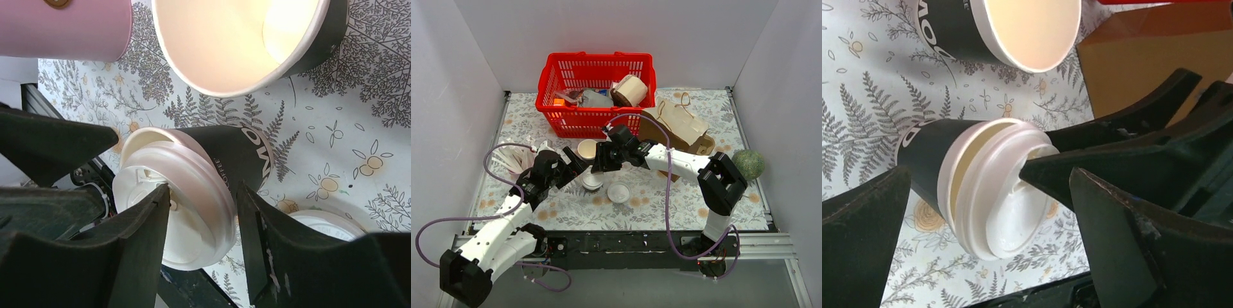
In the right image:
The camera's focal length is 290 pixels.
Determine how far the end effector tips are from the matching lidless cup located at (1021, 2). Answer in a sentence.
The Euclidean distance from the gripper fingertips to the matching lidless cup located at (1021, 2) is 11.5 cm.
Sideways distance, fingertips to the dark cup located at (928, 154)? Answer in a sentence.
The left/right displacement of the dark cup located at (928, 154) relative to the tool tip is 4.2 cm to the left.
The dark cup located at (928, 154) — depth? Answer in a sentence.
The range from the camera to the dark cup located at (928, 154) is 19.3 cm.
